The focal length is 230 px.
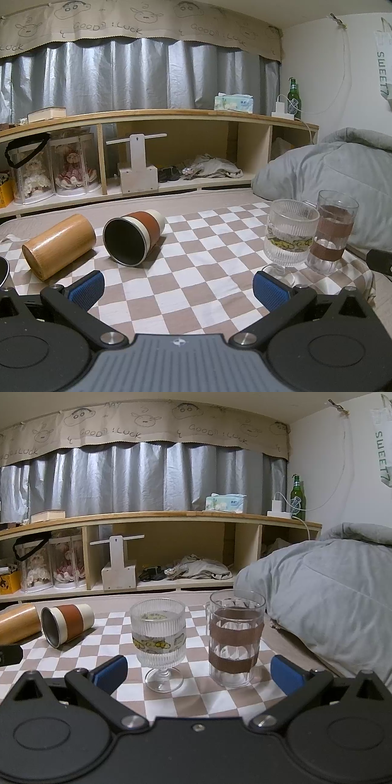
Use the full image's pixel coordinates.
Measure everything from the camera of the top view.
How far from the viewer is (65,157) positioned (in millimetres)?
756

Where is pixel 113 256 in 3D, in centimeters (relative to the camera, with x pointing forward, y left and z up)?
(35.4, 14.0, -10.2)

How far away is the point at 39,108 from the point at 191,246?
947 mm

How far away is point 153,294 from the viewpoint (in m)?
0.294

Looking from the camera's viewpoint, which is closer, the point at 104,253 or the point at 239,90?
the point at 104,253

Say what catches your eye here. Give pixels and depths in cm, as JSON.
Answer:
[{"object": "checkered cloth", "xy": [194, 272], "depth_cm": 34.5}, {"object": "silver curtain", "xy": [119, 79], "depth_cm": 90.8}]

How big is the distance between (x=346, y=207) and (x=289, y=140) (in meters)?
1.032

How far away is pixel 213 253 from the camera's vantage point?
39.5 centimetres

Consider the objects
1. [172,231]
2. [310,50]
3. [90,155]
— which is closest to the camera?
[172,231]

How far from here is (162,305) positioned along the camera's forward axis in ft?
0.903

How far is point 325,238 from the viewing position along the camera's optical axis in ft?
1.059

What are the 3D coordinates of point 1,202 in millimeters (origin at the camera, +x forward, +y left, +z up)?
(617, 733, -3)

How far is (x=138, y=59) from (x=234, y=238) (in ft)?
3.072

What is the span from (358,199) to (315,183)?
16.6 centimetres

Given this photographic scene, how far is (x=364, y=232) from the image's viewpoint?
493mm

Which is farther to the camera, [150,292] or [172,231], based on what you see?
[172,231]

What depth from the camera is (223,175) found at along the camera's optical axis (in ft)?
3.199

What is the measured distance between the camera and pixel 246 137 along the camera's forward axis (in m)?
1.103
